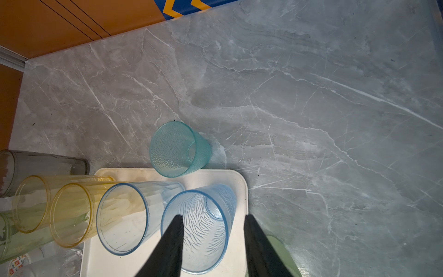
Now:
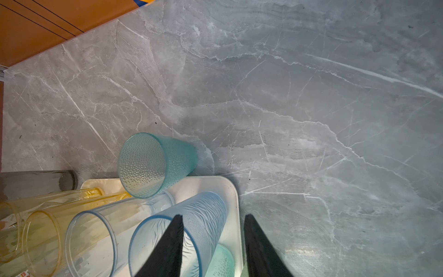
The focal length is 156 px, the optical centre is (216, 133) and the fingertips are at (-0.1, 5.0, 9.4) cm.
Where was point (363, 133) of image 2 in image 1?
[356, 140]
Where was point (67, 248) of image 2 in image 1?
[98, 218]
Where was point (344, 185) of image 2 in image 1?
[340, 183]
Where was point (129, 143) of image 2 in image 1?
[162, 130]
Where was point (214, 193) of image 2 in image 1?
[225, 185]
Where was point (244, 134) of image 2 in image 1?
[255, 135]
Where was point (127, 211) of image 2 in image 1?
[155, 189]
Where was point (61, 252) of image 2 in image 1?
[90, 222]
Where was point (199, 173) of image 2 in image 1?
[212, 167]
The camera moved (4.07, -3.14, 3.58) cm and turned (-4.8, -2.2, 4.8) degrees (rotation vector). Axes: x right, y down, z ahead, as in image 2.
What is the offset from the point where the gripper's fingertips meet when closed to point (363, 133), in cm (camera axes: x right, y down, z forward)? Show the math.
Match in image 1: (356, 140)
Lens distortion: small
With the camera's turn undone = (356, 140) rotated by (4.8, 2.2, -4.8) degrees = (367, 114)
Shift in y = 114 − 133 = -19 px
Pixels from centre = 114 − 133 = -19 px
Depth = (focal length × move down − pixels from centre × move ahead) ÷ shift = (156 × (-3.14) − (-19) × 3.58) ÷ (-19) = (-489.84 − (-68.02)) ÷ (-19) = -421.82 ÷ (-19) = 22.2 cm
Right of the camera ≈ 21.1 cm
Down from the camera ≈ 0.0 cm
From the fingertips = (right, down, depth) − fingertips = (21.1, 0.0, 22.2) − (-0.1, 5.0, 9.4) = (21.2, -5.0, 12.8) cm
Between the fingers? no
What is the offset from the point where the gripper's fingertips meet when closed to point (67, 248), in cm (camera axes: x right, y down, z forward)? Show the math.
Match in image 1: (98, 218)
Lens distortion: small
With the camera's turn undone = (98, 218) rotated by (4.8, 2.2, -4.8) degrees = (118, 208)
Shift in x = 118 − 67 = 51 px
Pixels from centre = 118 − 216 = -98 px
Depth = (focal length × move right − pixels from centre × move ahead) ÷ shift = (156 × 4.07 − (-98) × 3.58) ÷ 51 = (634.92 − (-350.84)) ÷ 51 = 985.76 ÷ 51 = 19.3 cm
Right of the camera ≈ -18.4 cm
Down from the camera ≈ 13.4 cm
From the fingertips = (right, down, depth) − fingertips = (-18.4, 13.4, 19.3) − (-0.1, 5.0, 9.4) = (-18.3, 8.4, 9.9) cm
Between the fingers? no
